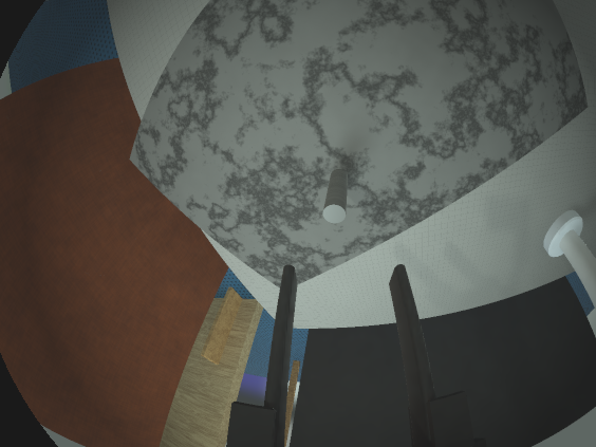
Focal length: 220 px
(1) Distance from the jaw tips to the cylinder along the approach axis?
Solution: 7 centimetres
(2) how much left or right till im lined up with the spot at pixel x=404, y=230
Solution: Right 8 centimetres
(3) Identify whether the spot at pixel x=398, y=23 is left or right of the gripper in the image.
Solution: Right
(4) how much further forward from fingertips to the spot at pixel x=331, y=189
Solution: 9 centimetres
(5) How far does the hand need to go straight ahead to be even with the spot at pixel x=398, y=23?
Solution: 13 centimetres
